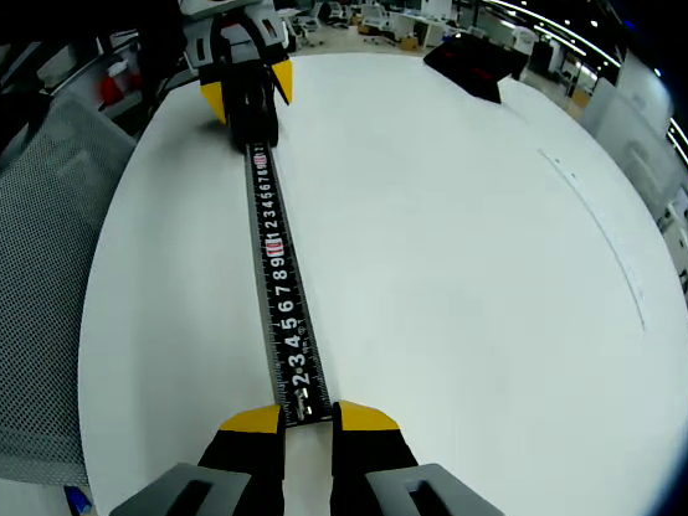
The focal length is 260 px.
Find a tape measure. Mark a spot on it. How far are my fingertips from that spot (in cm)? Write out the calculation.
Where the fingertips would meet: pixel (318, 392), depth ≈ 12.5 cm
Tape measure: pixel (299, 383), depth ≈ 11.9 cm
Ahead = object depth - fingertip depth = 11.9 - 12.5 = -0.6 cm
Right of the fingertips ≈ -0.9 cm
Down from the fingertips ≈ -0.8 cm
Straight-line distance = √(ahead² + right² + down²) = √((-0.6)² + (-0.9)² + (-0.8)²) = 1.3 cm
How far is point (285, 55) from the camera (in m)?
0.190
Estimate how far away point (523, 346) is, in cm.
12.5
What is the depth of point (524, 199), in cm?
18.1
